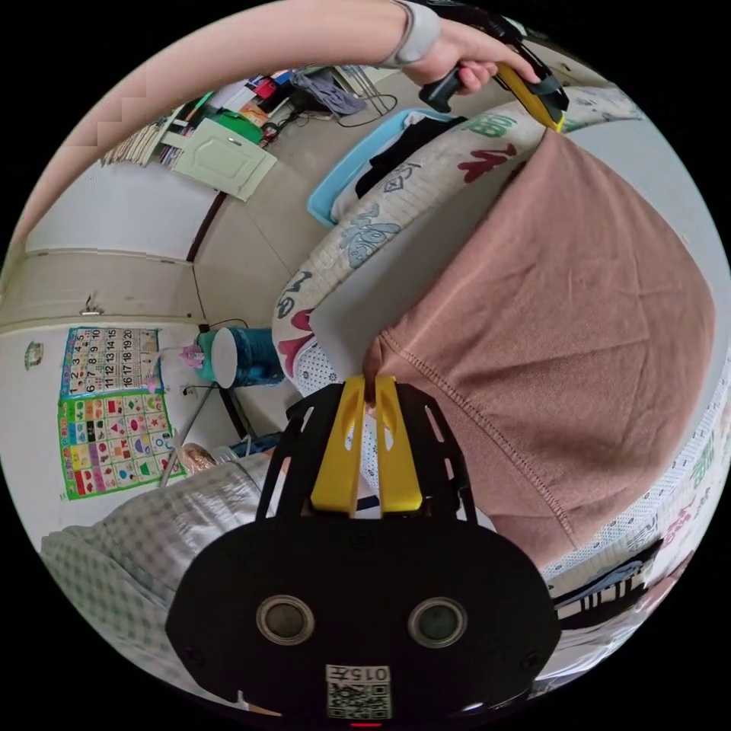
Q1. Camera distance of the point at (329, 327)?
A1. 20.1 centimetres

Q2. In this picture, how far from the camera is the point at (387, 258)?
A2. 17.2 centimetres

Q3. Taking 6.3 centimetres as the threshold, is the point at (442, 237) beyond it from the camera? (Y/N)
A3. Y

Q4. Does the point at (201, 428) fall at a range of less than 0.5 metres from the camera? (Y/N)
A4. N

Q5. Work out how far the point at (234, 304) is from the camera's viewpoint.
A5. 111.5 centimetres

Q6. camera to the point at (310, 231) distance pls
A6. 83.7 centimetres

